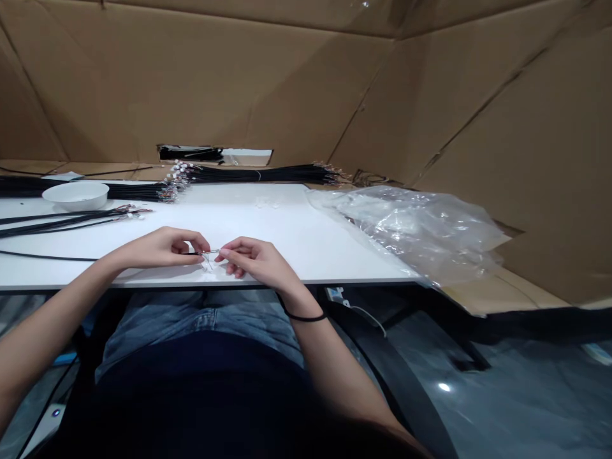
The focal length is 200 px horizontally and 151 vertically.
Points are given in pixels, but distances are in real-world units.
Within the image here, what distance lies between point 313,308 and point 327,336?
45 millimetres

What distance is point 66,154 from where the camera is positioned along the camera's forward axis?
390mm

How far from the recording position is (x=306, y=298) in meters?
0.273

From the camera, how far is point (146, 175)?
0.472 m

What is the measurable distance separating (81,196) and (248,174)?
17.39 inches

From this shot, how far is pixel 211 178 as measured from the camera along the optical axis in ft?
1.729

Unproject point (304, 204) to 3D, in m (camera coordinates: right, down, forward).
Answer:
(-0.006, -0.083, 0.561)

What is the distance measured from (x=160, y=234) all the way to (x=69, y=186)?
1.016 feet

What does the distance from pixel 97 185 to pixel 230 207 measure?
0.300m

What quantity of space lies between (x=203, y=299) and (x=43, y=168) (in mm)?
665

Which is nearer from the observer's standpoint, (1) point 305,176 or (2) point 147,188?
(2) point 147,188

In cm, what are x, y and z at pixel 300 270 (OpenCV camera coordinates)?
(-1.0, 9.0, 36.0)

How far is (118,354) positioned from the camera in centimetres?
23.9

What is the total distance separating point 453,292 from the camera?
414mm

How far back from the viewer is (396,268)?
0.425 meters

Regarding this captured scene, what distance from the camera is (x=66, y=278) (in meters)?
0.168

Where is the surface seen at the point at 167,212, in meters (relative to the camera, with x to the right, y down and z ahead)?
(-0.281, -0.050, 0.360)

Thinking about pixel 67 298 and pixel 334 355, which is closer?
pixel 67 298

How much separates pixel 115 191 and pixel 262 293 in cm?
44.7

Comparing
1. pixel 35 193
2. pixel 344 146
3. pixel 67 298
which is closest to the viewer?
pixel 67 298

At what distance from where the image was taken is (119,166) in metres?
0.471

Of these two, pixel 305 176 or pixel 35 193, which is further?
pixel 305 176

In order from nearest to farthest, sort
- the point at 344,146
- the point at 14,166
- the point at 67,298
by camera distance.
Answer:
the point at 67,298 → the point at 14,166 → the point at 344,146
